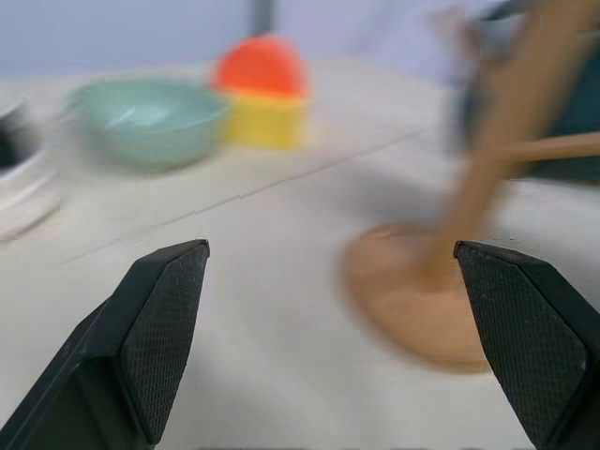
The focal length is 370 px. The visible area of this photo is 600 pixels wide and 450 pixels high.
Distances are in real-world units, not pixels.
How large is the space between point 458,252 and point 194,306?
0.073 metres

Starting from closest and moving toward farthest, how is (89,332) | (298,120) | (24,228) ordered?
(89,332)
(24,228)
(298,120)

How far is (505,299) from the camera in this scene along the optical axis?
79mm

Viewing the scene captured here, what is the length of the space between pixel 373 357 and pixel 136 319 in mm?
183

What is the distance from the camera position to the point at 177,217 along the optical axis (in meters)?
0.310

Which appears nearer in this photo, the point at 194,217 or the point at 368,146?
the point at 194,217

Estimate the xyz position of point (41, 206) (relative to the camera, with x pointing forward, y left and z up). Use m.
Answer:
(0.275, 0.194, 0.015)

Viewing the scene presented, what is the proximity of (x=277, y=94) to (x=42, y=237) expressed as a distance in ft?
0.847

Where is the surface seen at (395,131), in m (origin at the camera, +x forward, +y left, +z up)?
(0.504, -0.130, 0.129)

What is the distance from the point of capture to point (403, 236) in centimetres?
28.8

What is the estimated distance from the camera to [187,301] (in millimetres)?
86

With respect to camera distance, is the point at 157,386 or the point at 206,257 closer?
the point at 157,386

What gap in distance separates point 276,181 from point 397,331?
204 millimetres

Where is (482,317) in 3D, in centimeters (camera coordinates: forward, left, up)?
(8.9, -4.4, -2.2)

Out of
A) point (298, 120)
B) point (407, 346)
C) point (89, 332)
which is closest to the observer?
point (89, 332)

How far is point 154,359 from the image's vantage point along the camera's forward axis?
0.220ft

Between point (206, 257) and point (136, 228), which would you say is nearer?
point (206, 257)

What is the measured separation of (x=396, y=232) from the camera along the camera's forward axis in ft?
0.959

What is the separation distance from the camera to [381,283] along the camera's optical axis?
24.8 cm

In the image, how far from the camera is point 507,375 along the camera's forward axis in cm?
7.8

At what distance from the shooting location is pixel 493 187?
0.630ft

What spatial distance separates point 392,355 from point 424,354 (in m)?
0.019

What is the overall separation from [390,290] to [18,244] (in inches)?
10.59
